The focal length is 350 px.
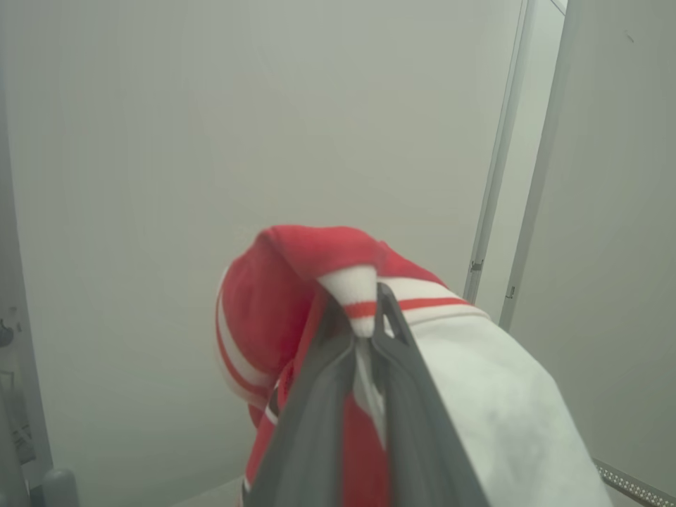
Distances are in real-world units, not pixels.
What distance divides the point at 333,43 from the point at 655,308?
0.71 metres

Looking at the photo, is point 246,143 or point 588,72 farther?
point 588,72

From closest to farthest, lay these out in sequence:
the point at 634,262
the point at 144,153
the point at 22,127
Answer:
1. the point at 22,127
2. the point at 144,153
3. the point at 634,262

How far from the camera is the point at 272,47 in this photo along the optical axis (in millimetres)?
456

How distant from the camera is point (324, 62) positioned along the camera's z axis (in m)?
0.50

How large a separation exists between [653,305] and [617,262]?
0.10 m

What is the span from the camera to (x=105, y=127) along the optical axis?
37.7 cm

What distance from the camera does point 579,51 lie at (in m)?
0.64

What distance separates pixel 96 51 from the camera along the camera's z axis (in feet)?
1.16

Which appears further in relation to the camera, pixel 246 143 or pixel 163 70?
pixel 246 143

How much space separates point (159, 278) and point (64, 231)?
4.22 inches

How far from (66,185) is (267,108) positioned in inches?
9.49

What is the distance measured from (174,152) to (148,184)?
1.86 inches

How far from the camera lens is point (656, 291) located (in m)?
0.56

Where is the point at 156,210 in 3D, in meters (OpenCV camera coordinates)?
(-0.212, -0.050, 0.425)

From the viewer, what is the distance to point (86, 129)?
0.37 meters

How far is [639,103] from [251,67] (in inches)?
26.19

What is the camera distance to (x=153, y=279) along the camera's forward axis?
17.33 inches

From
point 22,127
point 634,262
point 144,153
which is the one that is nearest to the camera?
point 22,127

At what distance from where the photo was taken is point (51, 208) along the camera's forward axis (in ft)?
1.20

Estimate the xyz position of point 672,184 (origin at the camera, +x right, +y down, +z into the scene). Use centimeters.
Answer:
(57.6, -12.2, 53.6)

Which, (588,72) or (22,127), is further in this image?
(588,72)

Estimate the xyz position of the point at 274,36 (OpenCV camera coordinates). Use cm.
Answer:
(-8.0, -27.7, 45.5)
